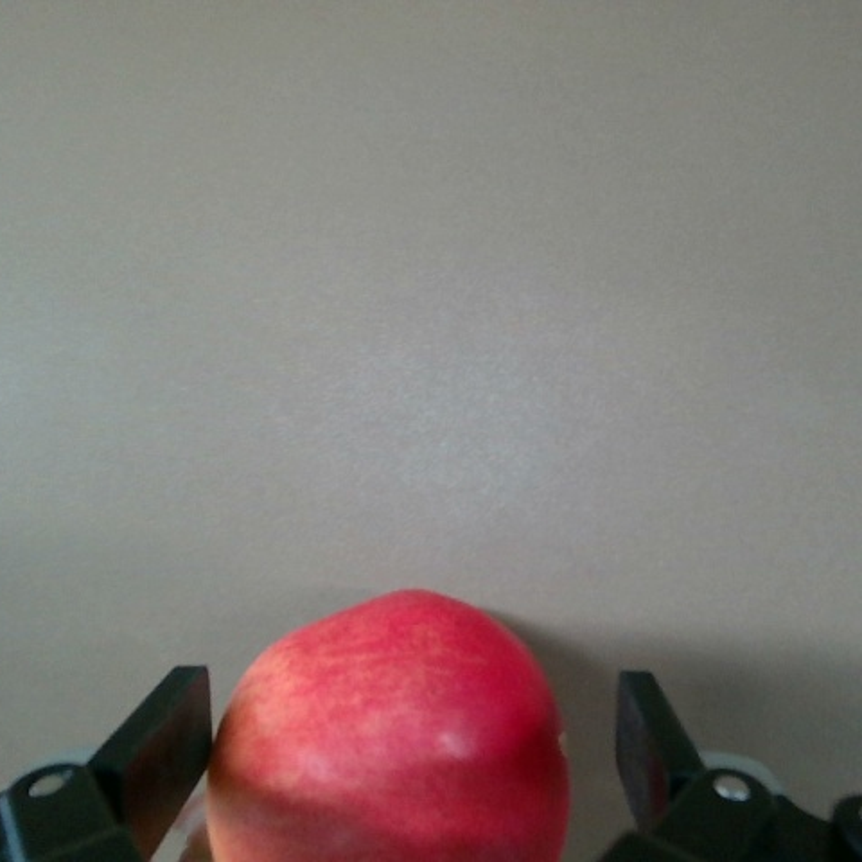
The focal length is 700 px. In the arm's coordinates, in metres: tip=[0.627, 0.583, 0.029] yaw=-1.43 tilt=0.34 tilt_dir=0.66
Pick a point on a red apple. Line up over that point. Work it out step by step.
Red apple: at (392, 735)
Going straight down, the gripper lands at: (420, 686)
Gap right in the picture ≈ 0.001 m
Gap up in the picture ≈ -0.004 m
Picture right, in the arm's axes = (cos(yaw), sin(yaw)) = (cos(-1.43), sin(-1.43)) = (0.140, -0.990)
Picture up, in the arm's axes = (-sin(yaw), cos(yaw)) = (0.990, 0.140)
Move = gap right × picture right + gap up × picture up = 0.001 × (0.140, -0.990) + (-0.004) × (0.990, 0.140) = (-0.004, -0.002) m
Goal = tip + move = (0.627, 0.583) + (-0.004, -0.002) = (0.623, 0.581) m
Length of the move = √((-0.004)² + (-0.002)²) = 0.004 m
Already lined up (within 0.02 m)? 0.004 < 0.02, so yes
